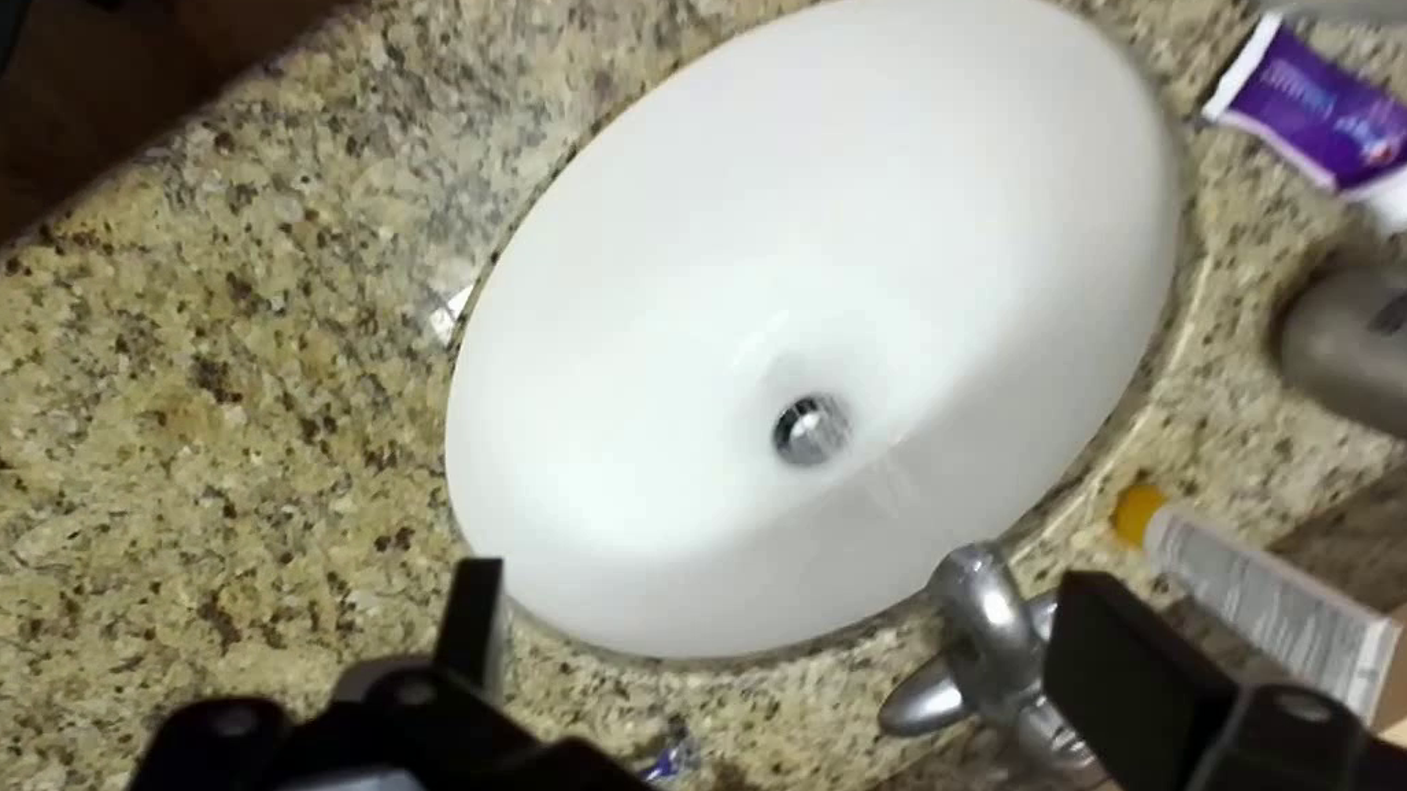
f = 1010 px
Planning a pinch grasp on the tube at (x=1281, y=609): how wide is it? 4.3 cm
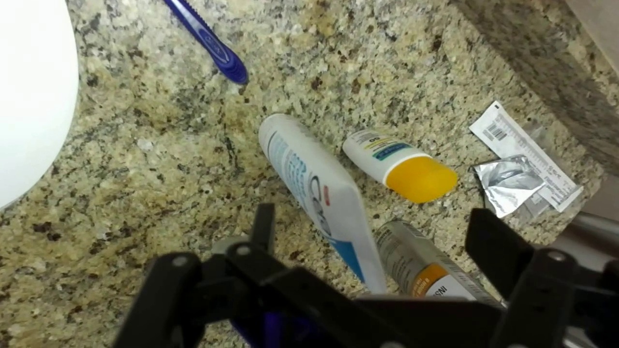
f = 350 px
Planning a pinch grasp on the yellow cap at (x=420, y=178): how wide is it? 3.6 cm
